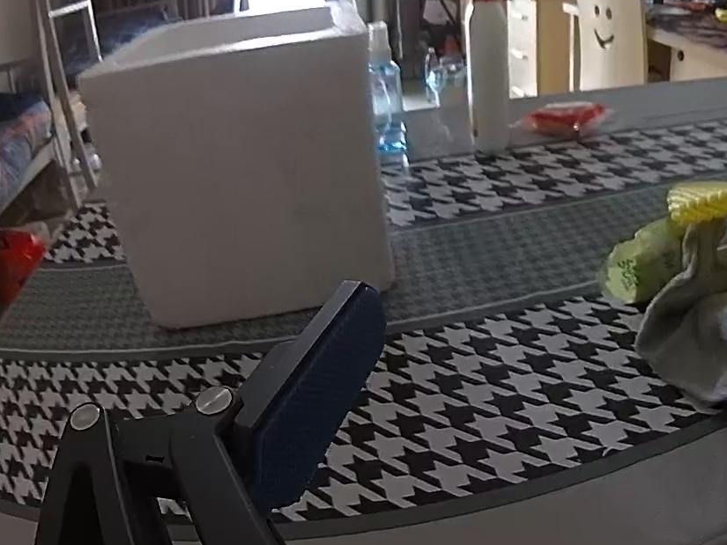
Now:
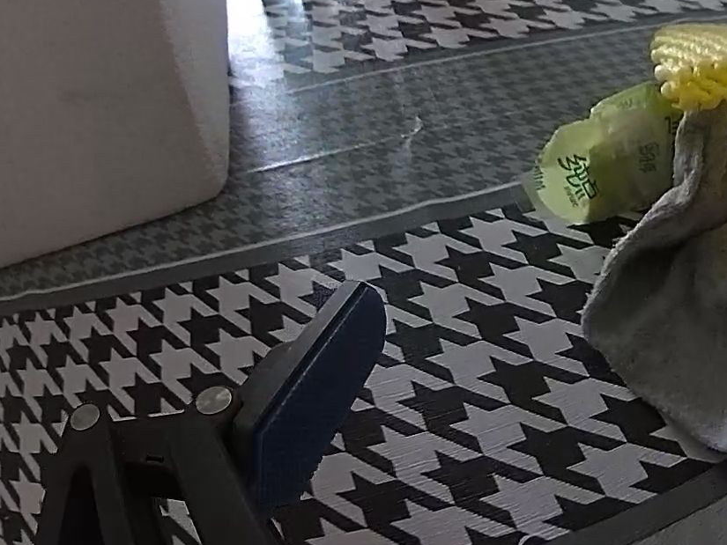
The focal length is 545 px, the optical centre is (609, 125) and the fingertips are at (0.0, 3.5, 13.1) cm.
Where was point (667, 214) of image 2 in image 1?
[678, 284]
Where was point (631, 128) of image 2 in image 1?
[658, 243]
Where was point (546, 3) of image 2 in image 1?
[596, 171]
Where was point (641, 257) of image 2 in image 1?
[667, 313]
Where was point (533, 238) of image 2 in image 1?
[603, 310]
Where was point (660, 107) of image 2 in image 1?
[674, 231]
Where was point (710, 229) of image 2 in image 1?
[706, 296]
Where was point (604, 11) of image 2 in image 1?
[638, 175]
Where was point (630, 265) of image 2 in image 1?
[660, 316]
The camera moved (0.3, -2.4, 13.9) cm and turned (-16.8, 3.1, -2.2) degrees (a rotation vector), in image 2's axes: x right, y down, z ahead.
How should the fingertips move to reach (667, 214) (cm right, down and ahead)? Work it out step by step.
Same point in image 1: (678, 284)
Lens distortion: too large to triangulate
Estimated depth ≈ 15.4 cm
Right of the camera = (x − centre x) × depth ÷ focal length = (667 − 609) × 15.4 ÷ 545 = 1.6 cm
Down from the camera = (y − centre y) × depth ÷ focal length = (214 − 125) × 15.4 ÷ 545 = 2.5 cm
Offset = (right, down, depth) − fingertips = (1.6, 2.5, 15.4) − (0.0, 3.5, 13.1) = (1.6, -1.0, 2.3) cm
Between the fingers? no
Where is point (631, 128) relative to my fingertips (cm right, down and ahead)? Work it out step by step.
Same point in image 1: (658, 243)
Lens distortion: too large to triangulate
Estimated depth ≈ 18.0 cm
Right of the camera = (x − centre x) × depth ÷ focal length = (631 − 609) × 18.0 ÷ 545 = 0.7 cm
Down from the camera = (y − centre y) × depth ÷ focal length = (128 − 125) × 18.0 ÷ 545 = 0.1 cm
Offset = (right, down, depth) − fingertips = (0.7, 0.1, 18.0) − (0.0, 3.5, 13.1) = (0.7, -3.4, 4.9) cm
Between the fingers? no
